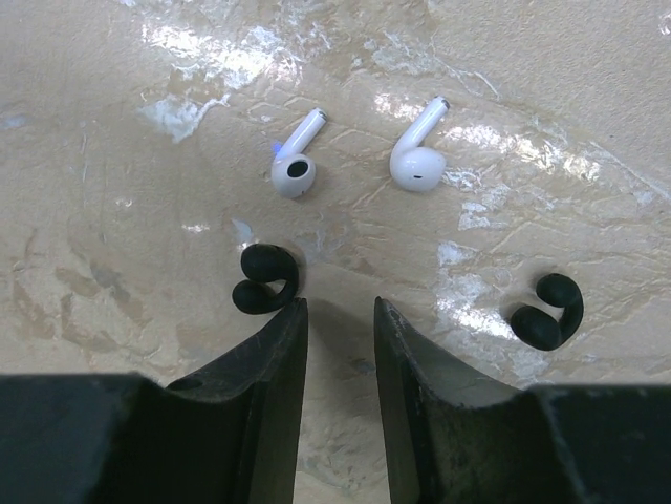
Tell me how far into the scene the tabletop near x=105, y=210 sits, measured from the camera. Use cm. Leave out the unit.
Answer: 15.8
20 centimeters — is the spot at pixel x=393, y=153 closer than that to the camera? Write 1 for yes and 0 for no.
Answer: 1
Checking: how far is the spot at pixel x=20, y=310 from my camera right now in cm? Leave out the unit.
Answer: 17.0
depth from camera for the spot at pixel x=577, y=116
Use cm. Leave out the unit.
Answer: 13.5
